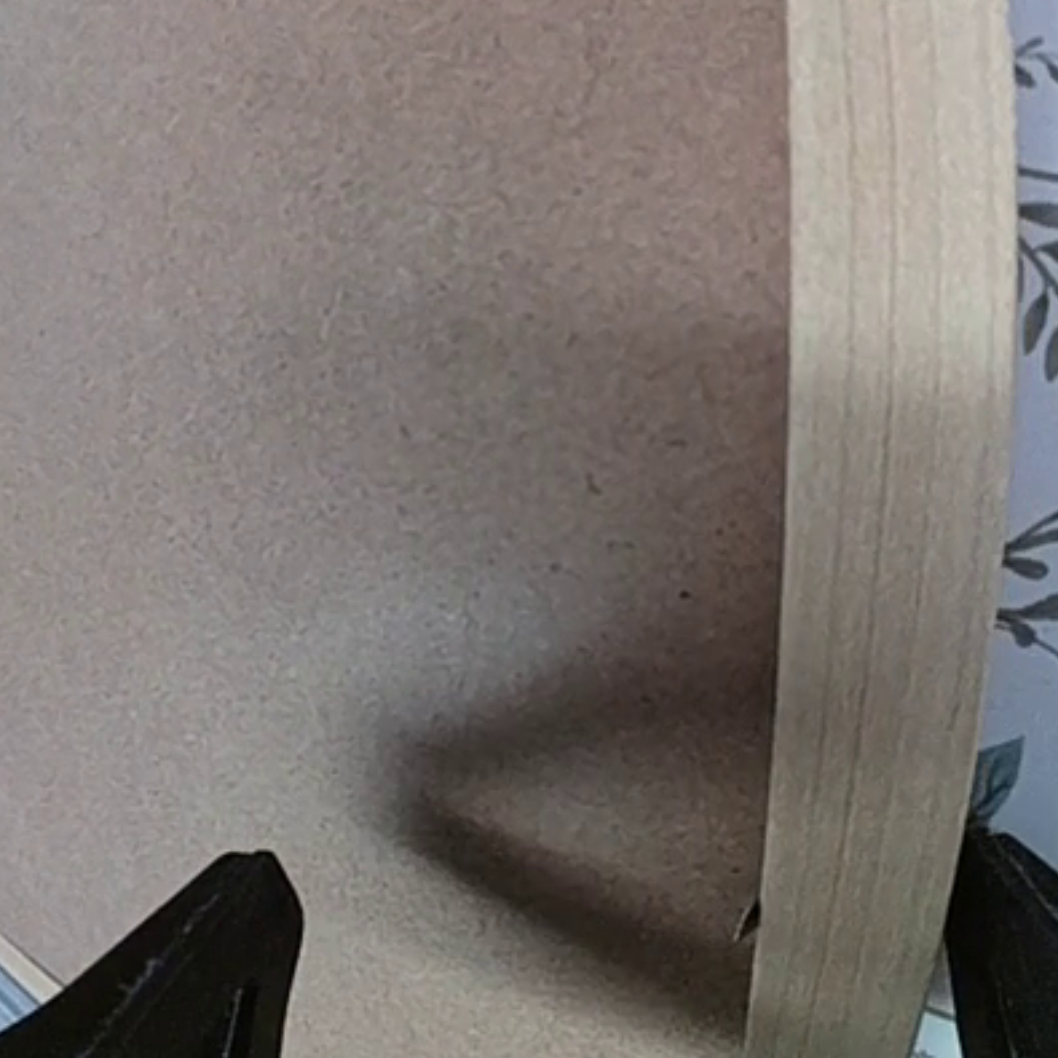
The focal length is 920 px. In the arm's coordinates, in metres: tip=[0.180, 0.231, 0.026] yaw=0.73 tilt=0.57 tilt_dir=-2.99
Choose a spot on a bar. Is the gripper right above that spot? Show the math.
Bar: at (879, 389)
Spot straight below the gripper: (649, 867)
Error right in the picture ~ 0.025 m
Error up in the picture ~ 0.058 m
Picture right, in the arm's axes = (cos(yaw), sin(yaw)) = (cos(0.73), sin(0.73)) = (0.745, 0.667)
Picture up, in the arm's axes = (-sin(yaw), cos(yaw)) = (-0.667, 0.745)
Move = error right * picture right + error up * picture up = 0.025 * (0.745, 0.667) + 0.058 * (-0.667, 0.745) = (-0.020, 0.060) m
Target = tip + move = (0.180, 0.231) + (-0.020, 0.060) = (0.160, 0.291) m
Distance to move = sqrt((-0.020)**2 + 0.060**2) = 0.063 m
Lined up (within 0.02 m)? 0.063 >= 0.02, so no
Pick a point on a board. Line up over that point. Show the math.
Board: at (277, 336)
Spot straight below the gripper: (649, 867)
Error right in the picture ~ -0.051 m
Error up in the picture ~ 0.063 m
Picture right, in the arm's axes = (cos(yaw), sin(yaw)) = (cos(0.73), sin(0.73)) = (0.745, 0.667)
Picture up, in the arm's axes = (-sin(yaw), cos(yaw)) = (-0.667, 0.745)
Move = error right * picture right + error up * picture up = -0.051 * (0.745, 0.667) + 0.063 * (-0.667, 0.745) = (-0.080, 0.013) m
Target = tip + move = (0.180, 0.231) + (-0.080, 0.013) = (0.100, 0.244) m
Distance to move = sqrt((-0.080)**2 + 0.013**2) = 0.081 m
Lined up before the move (within 0.02 m)? 0.081 >= 0.02, so no
